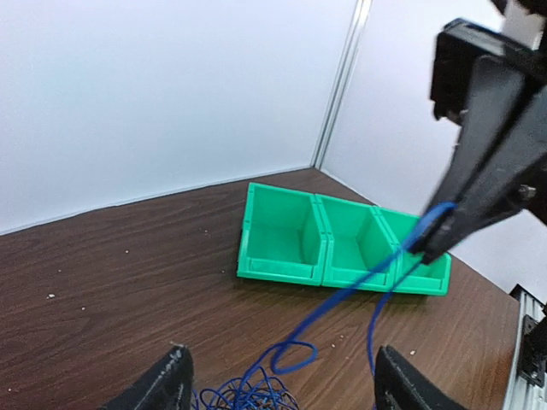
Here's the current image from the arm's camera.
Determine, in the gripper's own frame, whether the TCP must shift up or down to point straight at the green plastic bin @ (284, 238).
Go down.
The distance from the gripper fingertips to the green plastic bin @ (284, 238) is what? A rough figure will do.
About 17 in straight-line.
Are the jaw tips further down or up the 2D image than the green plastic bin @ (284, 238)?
In the 2D image, the jaw tips appear further down.
